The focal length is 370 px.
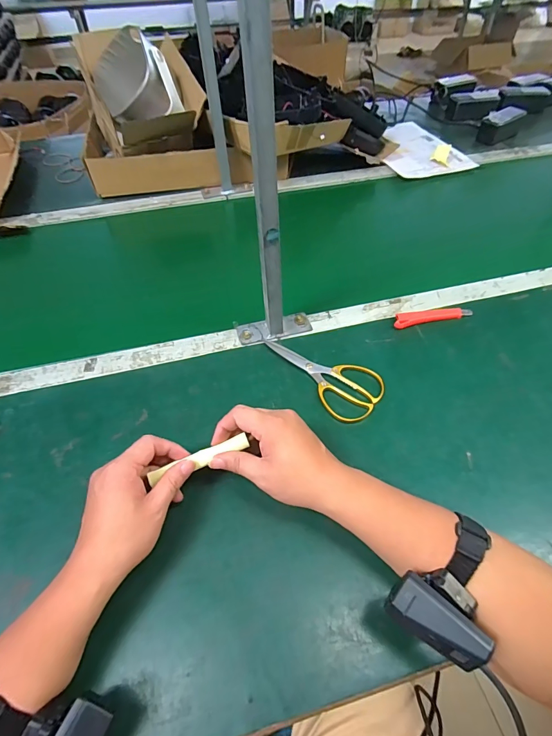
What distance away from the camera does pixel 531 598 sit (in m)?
0.285

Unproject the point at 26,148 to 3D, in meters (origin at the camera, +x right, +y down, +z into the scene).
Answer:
(-0.631, -0.555, 0.949)

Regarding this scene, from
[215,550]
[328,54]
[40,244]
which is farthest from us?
[328,54]

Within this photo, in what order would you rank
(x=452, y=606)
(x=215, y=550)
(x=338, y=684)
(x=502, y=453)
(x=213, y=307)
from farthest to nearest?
(x=213, y=307) → (x=502, y=453) → (x=215, y=550) → (x=338, y=684) → (x=452, y=606)

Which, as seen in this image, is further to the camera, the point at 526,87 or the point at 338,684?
the point at 526,87

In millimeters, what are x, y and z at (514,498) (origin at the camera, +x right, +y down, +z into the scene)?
(256, 140, 402)

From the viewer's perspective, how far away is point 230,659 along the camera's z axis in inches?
12.60

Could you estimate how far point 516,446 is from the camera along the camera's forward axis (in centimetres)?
44.0

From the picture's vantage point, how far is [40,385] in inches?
19.56

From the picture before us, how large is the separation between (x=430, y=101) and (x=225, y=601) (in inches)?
55.52

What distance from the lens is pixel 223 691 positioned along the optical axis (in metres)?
0.306

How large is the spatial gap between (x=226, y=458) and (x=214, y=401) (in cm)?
12.5

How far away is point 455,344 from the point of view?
540 mm

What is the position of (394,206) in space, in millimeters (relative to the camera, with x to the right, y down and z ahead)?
(319, -435, 1012)

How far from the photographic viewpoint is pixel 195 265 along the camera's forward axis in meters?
1.008

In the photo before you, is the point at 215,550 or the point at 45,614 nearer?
the point at 45,614

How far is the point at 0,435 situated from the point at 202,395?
0.802 feet

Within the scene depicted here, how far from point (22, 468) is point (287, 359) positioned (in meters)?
0.342

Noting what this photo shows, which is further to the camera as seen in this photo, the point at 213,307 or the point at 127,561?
the point at 213,307

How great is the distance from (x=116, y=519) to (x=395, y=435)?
0.312 metres

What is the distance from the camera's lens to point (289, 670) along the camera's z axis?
31.6 centimetres

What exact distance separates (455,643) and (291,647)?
0.453 ft

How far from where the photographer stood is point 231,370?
515mm
